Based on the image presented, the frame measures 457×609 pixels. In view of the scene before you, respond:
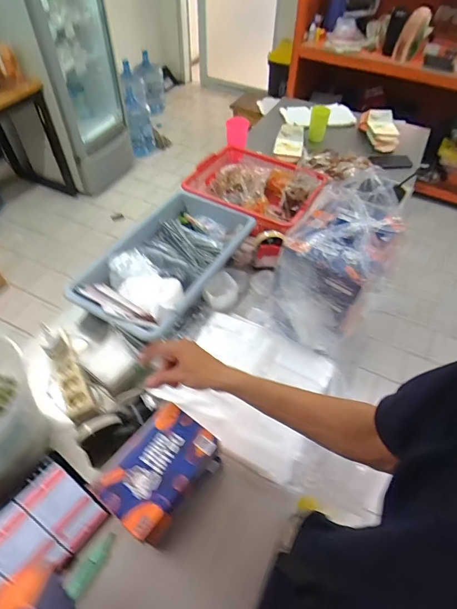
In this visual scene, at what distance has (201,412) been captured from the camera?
77.5 centimetres

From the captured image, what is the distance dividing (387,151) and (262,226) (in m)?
0.826

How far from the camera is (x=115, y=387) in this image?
0.755 metres

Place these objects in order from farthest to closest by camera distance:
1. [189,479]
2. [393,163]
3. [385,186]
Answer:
1. [393,163]
2. [385,186]
3. [189,479]

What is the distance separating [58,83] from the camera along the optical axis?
2356 mm

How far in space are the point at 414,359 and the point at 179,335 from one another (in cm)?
149.8

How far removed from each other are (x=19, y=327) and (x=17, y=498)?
1.676 m

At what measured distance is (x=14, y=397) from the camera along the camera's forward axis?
0.675 metres

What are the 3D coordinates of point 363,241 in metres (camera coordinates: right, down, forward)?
(0.262, -0.121, 0.717)

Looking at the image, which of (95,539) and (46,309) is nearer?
(95,539)

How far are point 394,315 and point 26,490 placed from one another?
1.848 metres

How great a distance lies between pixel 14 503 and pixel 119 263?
0.557 m

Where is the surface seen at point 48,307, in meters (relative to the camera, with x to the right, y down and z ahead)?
(-1.034, 0.014, 2.122)

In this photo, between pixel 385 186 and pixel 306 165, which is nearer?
pixel 385 186

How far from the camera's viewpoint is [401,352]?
193.1 centimetres

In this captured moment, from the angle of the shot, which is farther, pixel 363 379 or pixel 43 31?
pixel 43 31

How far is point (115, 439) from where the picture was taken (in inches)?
28.13

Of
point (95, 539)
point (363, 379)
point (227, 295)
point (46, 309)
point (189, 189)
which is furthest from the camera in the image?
point (46, 309)

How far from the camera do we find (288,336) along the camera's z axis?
89.1 centimetres

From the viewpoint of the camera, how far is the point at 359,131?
172.6 cm

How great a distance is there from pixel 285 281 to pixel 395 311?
56.17 inches

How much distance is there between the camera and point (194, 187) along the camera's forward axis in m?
1.178

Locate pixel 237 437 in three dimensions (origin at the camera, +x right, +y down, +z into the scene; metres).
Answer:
(0.018, 0.264, 0.734)
